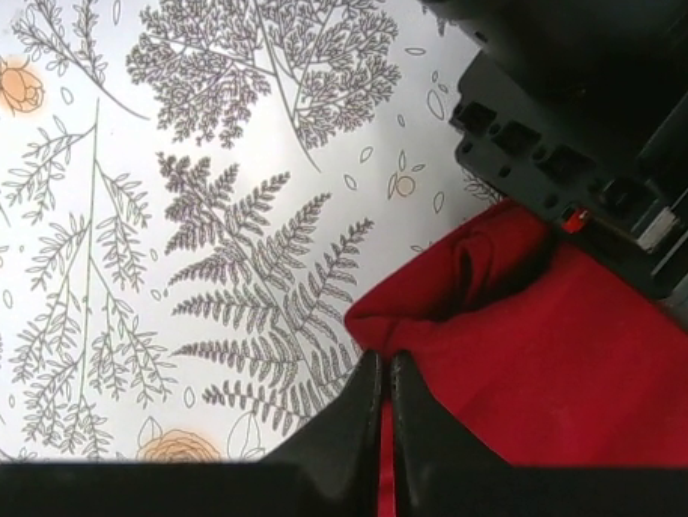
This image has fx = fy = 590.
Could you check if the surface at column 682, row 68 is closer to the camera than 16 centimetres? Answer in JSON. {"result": true}
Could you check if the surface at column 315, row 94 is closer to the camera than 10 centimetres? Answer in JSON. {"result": false}
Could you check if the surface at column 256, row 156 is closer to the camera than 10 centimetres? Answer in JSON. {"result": false}
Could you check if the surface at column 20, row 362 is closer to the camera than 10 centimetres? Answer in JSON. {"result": false}
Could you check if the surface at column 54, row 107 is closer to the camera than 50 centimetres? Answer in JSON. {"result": true}
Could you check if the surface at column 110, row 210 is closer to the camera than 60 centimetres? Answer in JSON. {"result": true}
